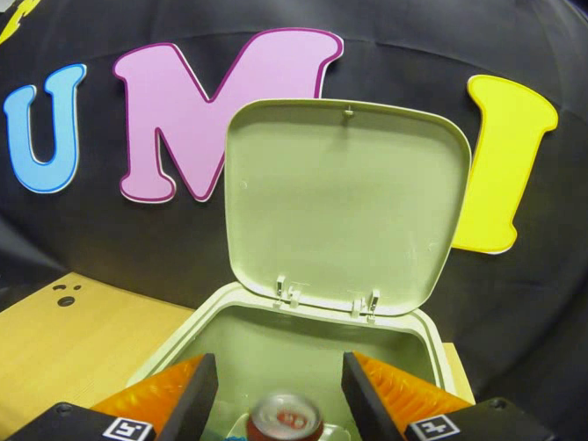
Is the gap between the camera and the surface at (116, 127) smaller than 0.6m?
yes
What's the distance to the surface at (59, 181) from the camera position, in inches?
16.9in
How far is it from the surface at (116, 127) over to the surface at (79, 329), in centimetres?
49.8cm
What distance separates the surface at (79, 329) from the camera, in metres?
0.453m
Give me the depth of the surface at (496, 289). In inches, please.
15.2in
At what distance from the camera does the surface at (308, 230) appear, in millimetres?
229mm
